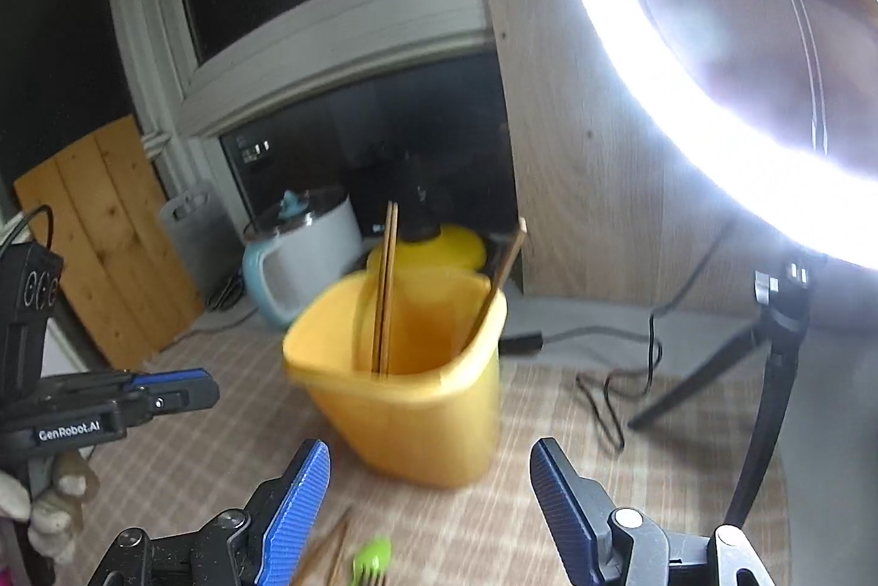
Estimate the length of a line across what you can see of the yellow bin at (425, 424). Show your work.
Physical size ≈ 16.5 cm
Opposite edges: (385, 474), (398, 272)
Size in the image = √((398 - 385)² + (474 - 272)²) = 202 px
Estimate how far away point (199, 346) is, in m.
0.558
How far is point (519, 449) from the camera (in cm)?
30.7
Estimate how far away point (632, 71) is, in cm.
13.5
